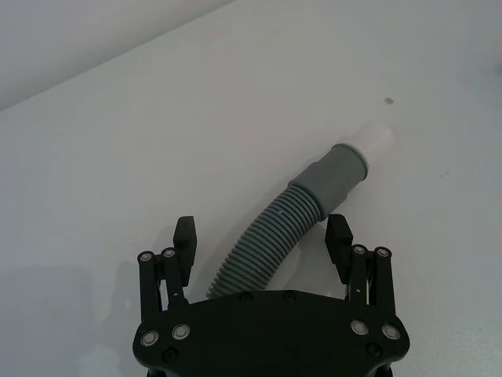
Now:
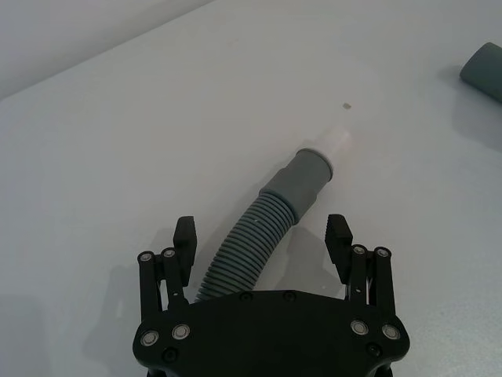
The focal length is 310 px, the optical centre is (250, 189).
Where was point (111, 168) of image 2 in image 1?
[147, 156]
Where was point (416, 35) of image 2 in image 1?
[474, 24]
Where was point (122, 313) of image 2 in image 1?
hidden
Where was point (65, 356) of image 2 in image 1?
[95, 331]
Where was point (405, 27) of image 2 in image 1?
[462, 15]
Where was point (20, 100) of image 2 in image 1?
[69, 89]
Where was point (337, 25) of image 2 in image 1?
[384, 14]
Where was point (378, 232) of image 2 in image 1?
[413, 236]
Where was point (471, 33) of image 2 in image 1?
out of view
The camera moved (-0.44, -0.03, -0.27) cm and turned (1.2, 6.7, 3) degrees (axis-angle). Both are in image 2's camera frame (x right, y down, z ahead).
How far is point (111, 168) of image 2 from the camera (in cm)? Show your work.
Same point in image 1: (147, 156)
Lens distortion: small
Without the rotation = (147, 156) rotated by (-1.2, -6.7, -3) degrees = (104, 168)
Disparity in x = 104 − 111 = -7 px, too small to triangulate
Estimated depth ≈ 24.1 cm
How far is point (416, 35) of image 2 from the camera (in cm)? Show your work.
Same point in image 1: (474, 24)
Lens distortion: small
Without the rotation = (474, 24) rotated by (-1.2, -6.7, -3) degrees = (413, 34)
Disparity in x = 413 − 416 = -3 px, too small to triangulate
Estimated depth ≈ 32.9 cm
